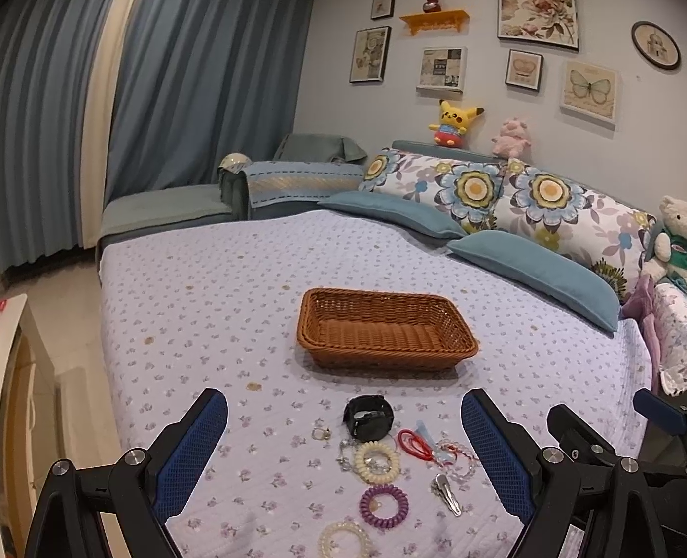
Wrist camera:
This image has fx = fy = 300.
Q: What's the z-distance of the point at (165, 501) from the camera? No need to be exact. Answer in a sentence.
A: The point at (165, 501) has a depth from the camera of 6 centimetres.
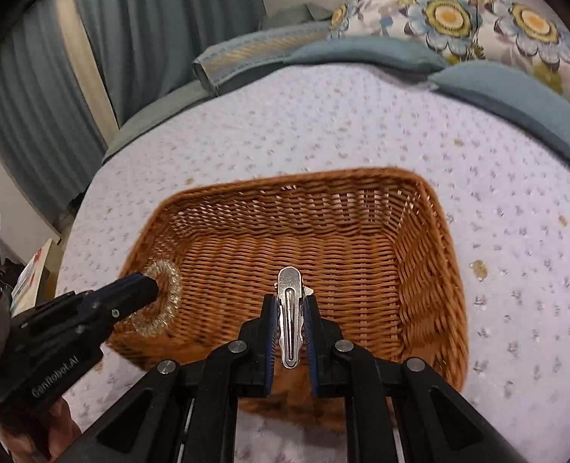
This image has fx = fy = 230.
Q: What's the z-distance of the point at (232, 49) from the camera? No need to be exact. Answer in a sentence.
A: The point at (232, 49) has a depth from the camera of 77 centimetres.
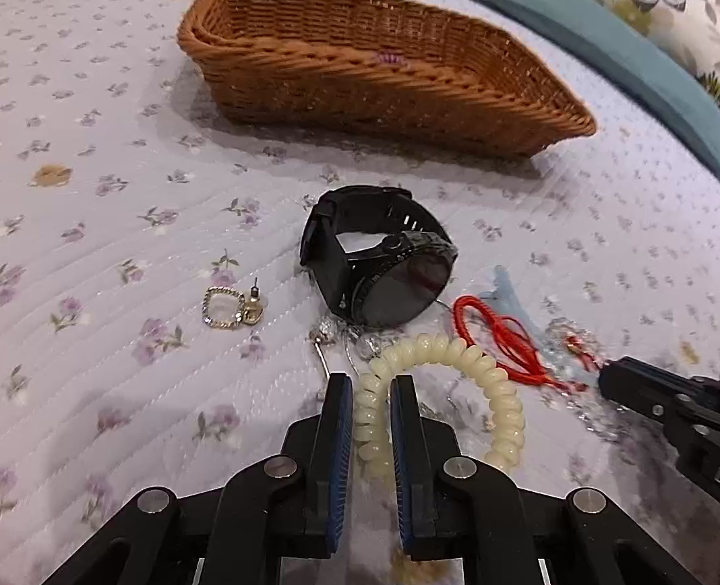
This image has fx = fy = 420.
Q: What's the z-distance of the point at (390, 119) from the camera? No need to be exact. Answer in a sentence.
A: The point at (390, 119) has a depth from the camera of 24 centimetres.
